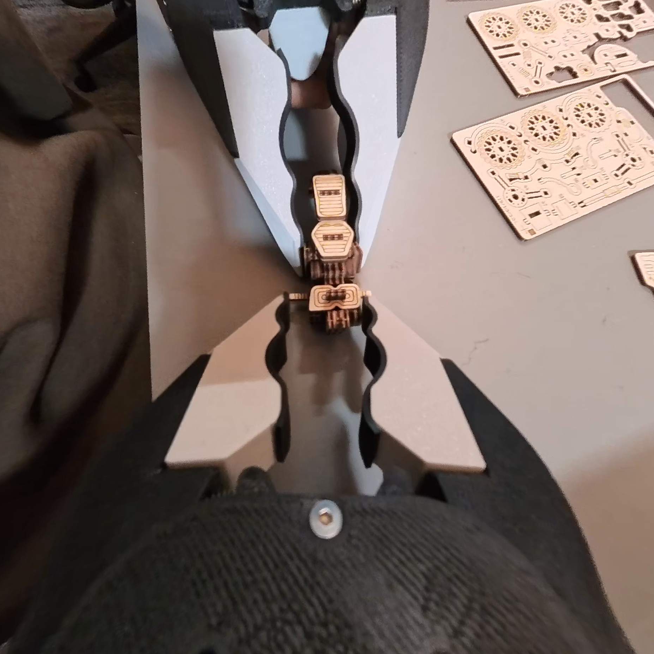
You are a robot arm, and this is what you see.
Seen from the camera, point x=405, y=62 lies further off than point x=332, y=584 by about 7.1 centimetres.
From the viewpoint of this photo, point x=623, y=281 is 17.7 centimetres away.
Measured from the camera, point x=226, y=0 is 9.9 centimetres away.
